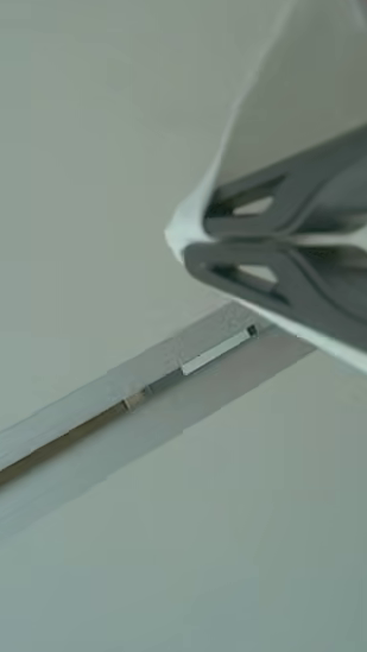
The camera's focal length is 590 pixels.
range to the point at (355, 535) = 63.2 cm
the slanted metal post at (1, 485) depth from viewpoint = 51.1 cm
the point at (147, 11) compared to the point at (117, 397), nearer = The point at (147, 11)
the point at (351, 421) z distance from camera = 59.0 cm
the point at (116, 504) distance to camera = 54.6 cm
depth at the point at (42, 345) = 48.0 cm
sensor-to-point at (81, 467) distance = 52.4 cm
